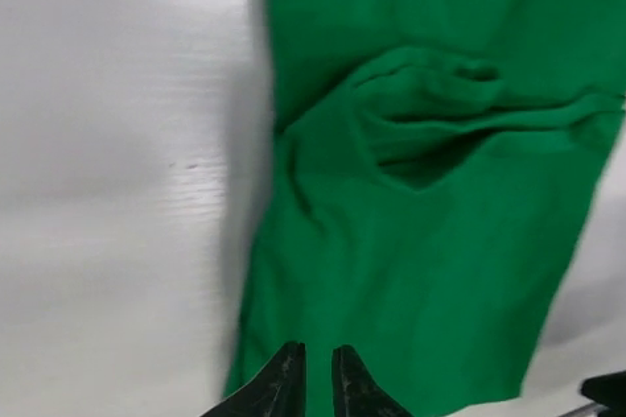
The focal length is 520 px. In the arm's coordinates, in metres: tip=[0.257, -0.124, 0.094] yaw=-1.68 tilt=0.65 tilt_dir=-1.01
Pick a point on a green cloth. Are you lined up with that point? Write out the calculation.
Green cloth: pixel (449, 94)
Where the gripper would land if it went straight down: (220, 240)
Gap right in the image: about 0.100 m
Gap up in the image: about 0.052 m
Image right, in the arm's axes = (cos(yaw), sin(yaw)) = (cos(-1.68), sin(-1.68)) = (-0.109, -0.994)
Image up, in the arm's axes = (-sin(yaw), cos(yaw)) = (0.994, -0.109)
Move = gap right * image right + gap up * image up = 0.100 * (-0.109, -0.994) + 0.052 * (0.994, -0.109) = (0.041, -0.105) m
Goal = tip + move = (0.257, -0.124) + (0.041, -0.105) = (0.298, -0.229) m
Length of the move = sqrt(0.041^2 + (-0.105)^2) = 0.113 m
Lined up (within 0.02 m)? 0.113 >= 0.02, so no
